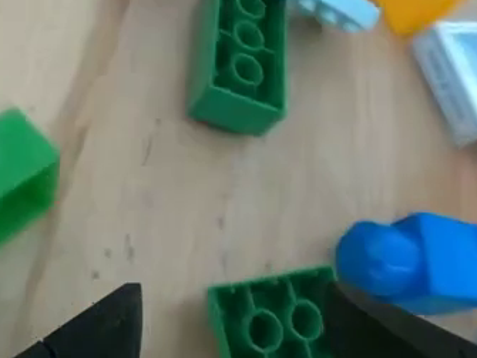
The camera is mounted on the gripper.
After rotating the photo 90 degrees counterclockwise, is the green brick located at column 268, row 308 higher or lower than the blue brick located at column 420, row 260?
Lower
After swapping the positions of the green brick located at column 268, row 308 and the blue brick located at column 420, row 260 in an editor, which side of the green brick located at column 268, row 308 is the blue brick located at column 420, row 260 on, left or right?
Left
